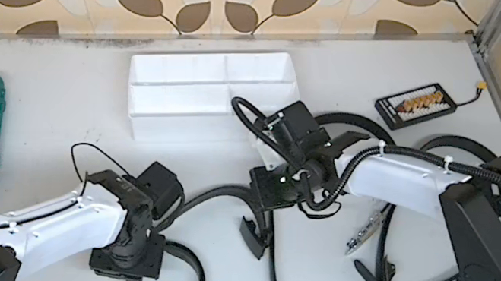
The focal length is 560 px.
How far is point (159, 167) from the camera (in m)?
0.754
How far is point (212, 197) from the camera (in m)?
0.977
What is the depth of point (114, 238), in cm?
64.0
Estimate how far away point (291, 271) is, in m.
0.898
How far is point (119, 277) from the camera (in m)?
0.804
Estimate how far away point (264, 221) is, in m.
0.925
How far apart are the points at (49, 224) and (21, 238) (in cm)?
4.6
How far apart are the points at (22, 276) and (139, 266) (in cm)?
30.6
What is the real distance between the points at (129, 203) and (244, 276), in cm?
34.2
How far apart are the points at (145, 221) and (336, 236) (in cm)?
40.7
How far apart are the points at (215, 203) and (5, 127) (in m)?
0.436
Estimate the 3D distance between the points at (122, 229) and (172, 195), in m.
0.132
